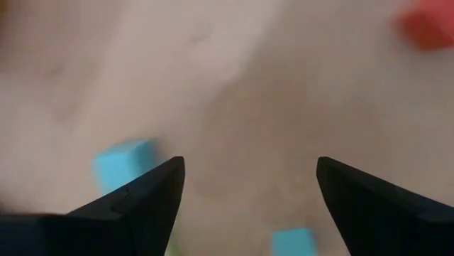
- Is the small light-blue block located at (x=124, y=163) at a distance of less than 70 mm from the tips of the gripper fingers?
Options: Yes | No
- No
